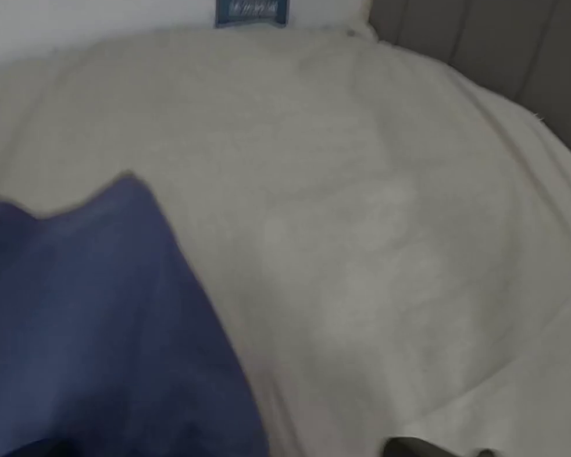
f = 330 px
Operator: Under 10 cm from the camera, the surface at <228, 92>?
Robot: No
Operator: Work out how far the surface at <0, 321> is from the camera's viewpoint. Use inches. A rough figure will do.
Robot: 3 in
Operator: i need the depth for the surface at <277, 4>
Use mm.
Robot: 735 mm
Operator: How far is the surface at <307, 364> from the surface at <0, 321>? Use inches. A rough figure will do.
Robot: 5 in
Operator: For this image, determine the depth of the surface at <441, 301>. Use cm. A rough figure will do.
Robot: 16 cm
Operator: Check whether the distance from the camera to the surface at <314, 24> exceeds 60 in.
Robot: No
